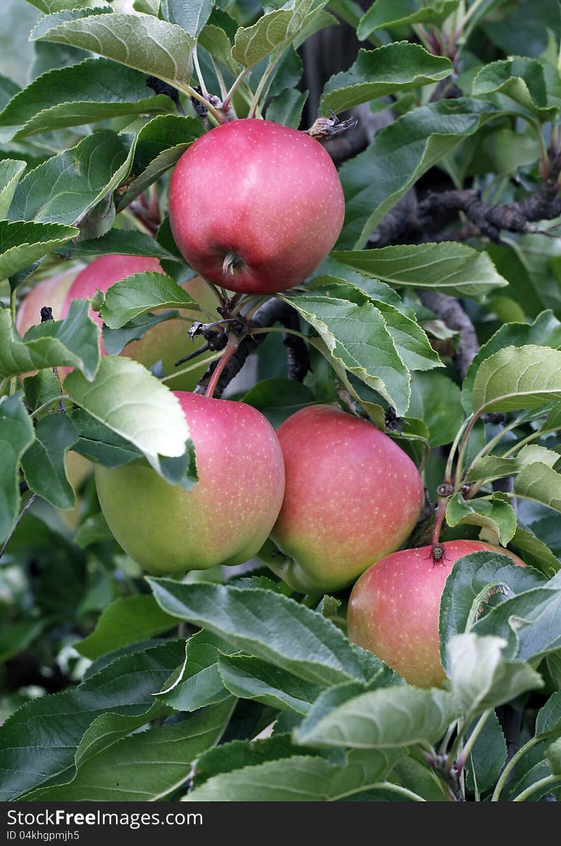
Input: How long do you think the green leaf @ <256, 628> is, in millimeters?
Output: 85
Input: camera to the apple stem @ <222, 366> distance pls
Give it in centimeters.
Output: 58.5
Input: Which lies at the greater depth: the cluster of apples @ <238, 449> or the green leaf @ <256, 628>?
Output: cluster of apples
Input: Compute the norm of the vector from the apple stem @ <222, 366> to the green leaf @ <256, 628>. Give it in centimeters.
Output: 15.4
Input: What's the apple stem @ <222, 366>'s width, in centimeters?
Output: 0.3
